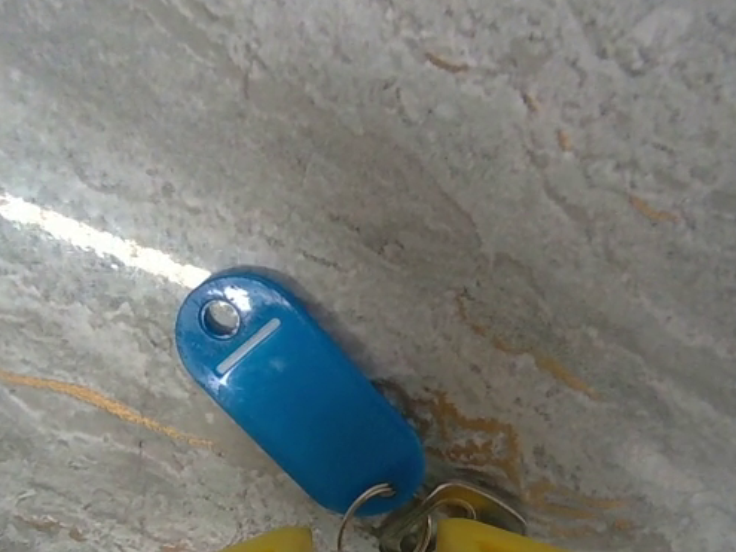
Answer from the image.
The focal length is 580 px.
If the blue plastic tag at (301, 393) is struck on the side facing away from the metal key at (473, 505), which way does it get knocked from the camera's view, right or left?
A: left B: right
B: right
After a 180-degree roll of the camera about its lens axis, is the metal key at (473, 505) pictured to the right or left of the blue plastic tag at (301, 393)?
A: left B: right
A: left
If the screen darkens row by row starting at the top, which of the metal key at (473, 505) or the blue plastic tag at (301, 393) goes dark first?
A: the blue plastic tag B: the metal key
A: the blue plastic tag
